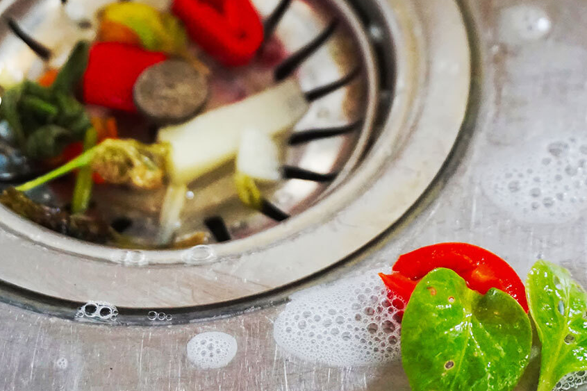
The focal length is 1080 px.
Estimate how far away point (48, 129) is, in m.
0.198
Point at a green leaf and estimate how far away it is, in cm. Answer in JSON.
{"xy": [564, 330], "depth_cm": 16.8}
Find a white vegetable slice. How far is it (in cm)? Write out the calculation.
Position in the image: (228, 129)
Endpoints: (169, 160), (301, 92)
Apparent size = √((301 − 169)² + (160 − 92)²) = 148 px
True size ≈ 2.9 cm
Depth = focal length × true size ÷ apparent size = 1080 × 2.9 ÷ 148 = 21.2 cm
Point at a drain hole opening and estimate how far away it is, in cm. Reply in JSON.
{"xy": [275, 61], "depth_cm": 22.3}
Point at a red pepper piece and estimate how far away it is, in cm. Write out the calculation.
Position in the image: (460, 262)
Endpoints: (379, 274), (518, 276)
Apparent size = √((518 − 379)² + (276 − 274)²) = 139 px
True size ≈ 2.3 cm
Depth = focal length × true size ÷ apparent size = 1080 × 2.3 ÷ 139 = 17.9 cm
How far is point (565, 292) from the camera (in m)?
0.171
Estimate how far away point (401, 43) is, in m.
0.204
